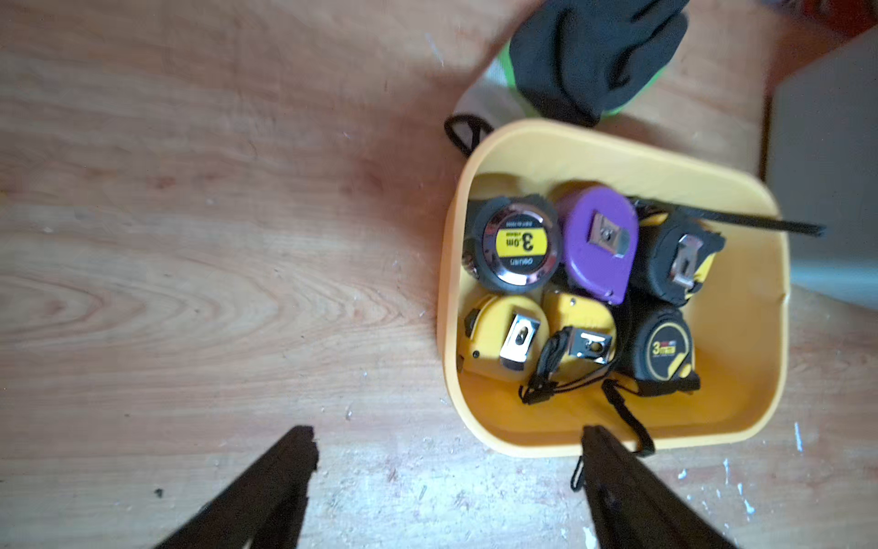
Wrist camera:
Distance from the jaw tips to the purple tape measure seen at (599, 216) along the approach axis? 14 cm.
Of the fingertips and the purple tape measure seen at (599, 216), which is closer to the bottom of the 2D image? The fingertips are nearer the bottom of the 2D image than the purple tape measure seen at (599, 216).
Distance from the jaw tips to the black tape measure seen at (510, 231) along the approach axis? 12 cm.
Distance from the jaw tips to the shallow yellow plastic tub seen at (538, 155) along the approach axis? 14 cm.
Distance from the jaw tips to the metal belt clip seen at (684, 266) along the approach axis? 15 cm.
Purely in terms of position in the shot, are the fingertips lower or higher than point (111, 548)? The fingertips are higher in the shot.
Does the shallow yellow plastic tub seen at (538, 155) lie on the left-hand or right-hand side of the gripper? I'm going with right.
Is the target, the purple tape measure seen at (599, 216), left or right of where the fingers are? It's right for the purple tape measure seen at (599, 216).
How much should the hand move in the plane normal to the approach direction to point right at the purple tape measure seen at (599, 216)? To center the purple tape measure seen at (599, 216) on the tool axis, the gripper moves 11 cm right and 2 cm up.
